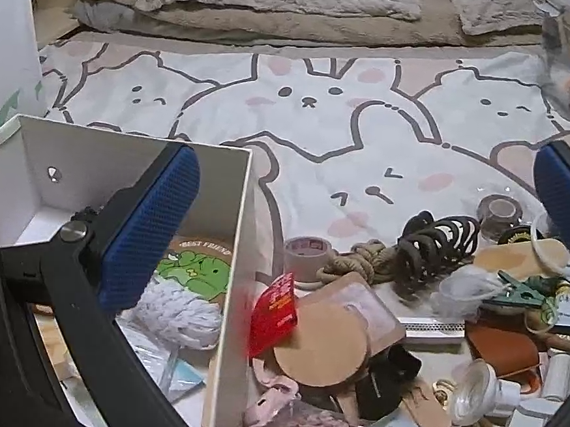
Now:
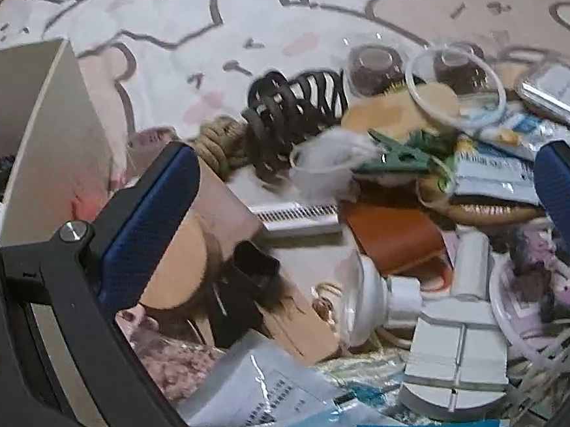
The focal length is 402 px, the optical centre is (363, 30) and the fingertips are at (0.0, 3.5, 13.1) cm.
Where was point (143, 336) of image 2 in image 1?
[296, 406]
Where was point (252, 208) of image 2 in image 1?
[399, 319]
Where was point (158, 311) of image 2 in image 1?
[310, 387]
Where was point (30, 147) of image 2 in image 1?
[237, 250]
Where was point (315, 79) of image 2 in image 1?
[461, 225]
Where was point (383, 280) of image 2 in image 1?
[498, 382]
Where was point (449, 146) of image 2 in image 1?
[553, 288]
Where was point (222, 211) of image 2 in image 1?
[378, 319]
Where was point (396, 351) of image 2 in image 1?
out of view
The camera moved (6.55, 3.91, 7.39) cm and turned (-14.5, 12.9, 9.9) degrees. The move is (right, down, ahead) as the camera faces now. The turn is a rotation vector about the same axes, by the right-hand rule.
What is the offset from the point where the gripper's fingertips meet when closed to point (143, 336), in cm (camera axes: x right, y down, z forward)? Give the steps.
Match in image 1: (296, 406)
Lens distortion: too large to triangulate
Depth ≈ 13.2 cm
Right of the camera ≈ -10.9 cm
Down from the camera ≈ 15.2 cm
Offset = (right, down, depth) - fingertips = (-10.9, 15.2, 13.2) - (0.0, 3.5, 13.1) = (-10.9, 11.7, 0.1) cm
Is that point where the fingertips would close? no
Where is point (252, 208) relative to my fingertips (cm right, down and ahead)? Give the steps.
Match in image 1: (399, 319)
Lens distortion: too large to triangulate
Depth ≈ 22.9 cm
Right of the camera ≈ -7.0 cm
Down from the camera ≈ 11.2 cm
Offset = (right, down, depth) - fingertips = (-7.0, 11.2, 22.9) - (0.0, 3.5, 13.1) = (-7.0, 7.7, 9.8) cm
Is that point where the fingertips would close? no
